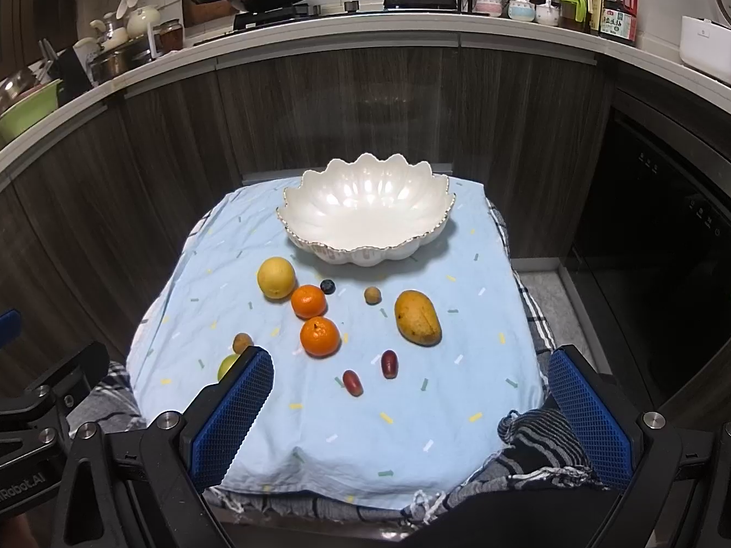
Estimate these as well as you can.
[request] How far should the jaws open to grab the mango at <417, 317> (centimeters)? Digits only.
[reply] 4.8
[request] Tell me how far into the scene the small tan fruit at <373, 295> sits, measured from the camera. Give it in centimeters. Digits only.
[reply] 43.7
[request] how far away is the dark striped cloth at <542, 448> from the camera in this shot
Give it in centimeters. Digits only.
[reply] 23.4
[request] What's the z-distance of the blueberry at <327, 287> from the camera (centimeters)? Digits only.
[reply] 45.4
[request] The white scalloped bowl at <367, 216> and the mango at <417, 317>: which is further from the camera?
[reply] white scalloped bowl
